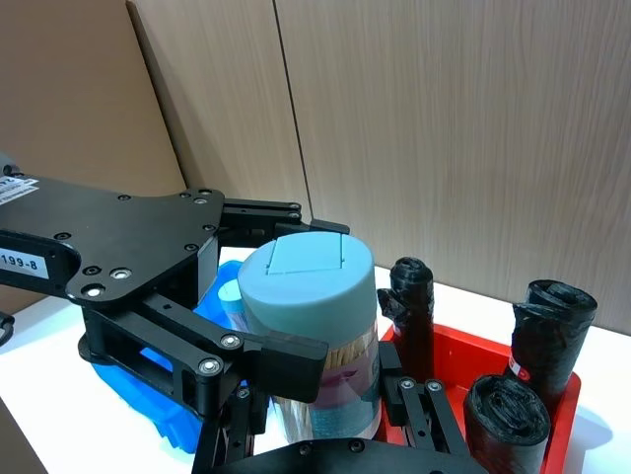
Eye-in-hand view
**Question:** Could you work out the distance between the surface at [252, 393] and the surface at [160, 329]?
A) 4.8 centimetres
B) 2.8 centimetres
**Answer:** A

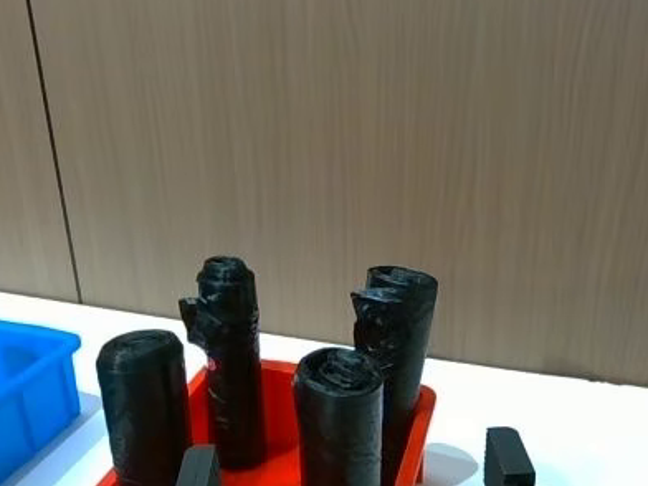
**Question:** Could you work out the distance between the surface at [425, 381] and the surface at [138, 35]?
A) 43.0 centimetres
B) 13.3 centimetres
C) 77.5 centimetres
D) 23.9 centimetres
**Answer:** A

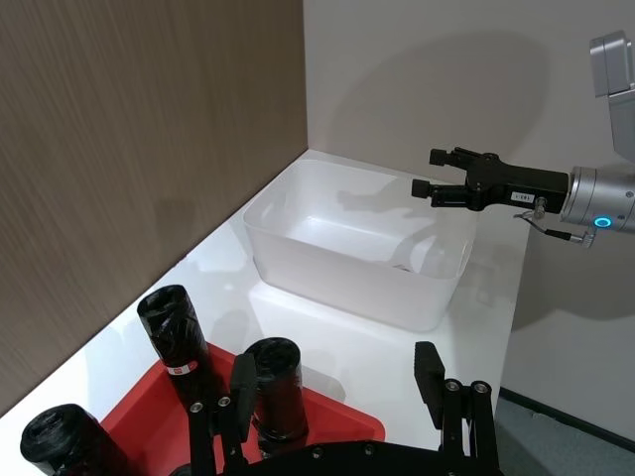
**Question:** Could you work out the distance between the surface at [286, 37] and the surface at [460, 267]?
A) 52.4 centimetres
B) 74.2 centimetres
**Answer:** A

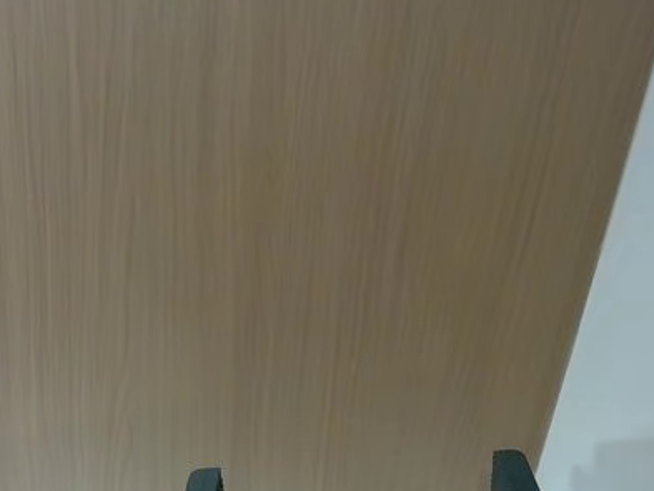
**Question:** Could you work out the distance between the surface at [138, 104] and the surface at [175, 5]?
A) 3.2 centimetres
B) 1.6 centimetres
C) 13.3 centimetres
D) 6.5 centimetres
**Answer:** D

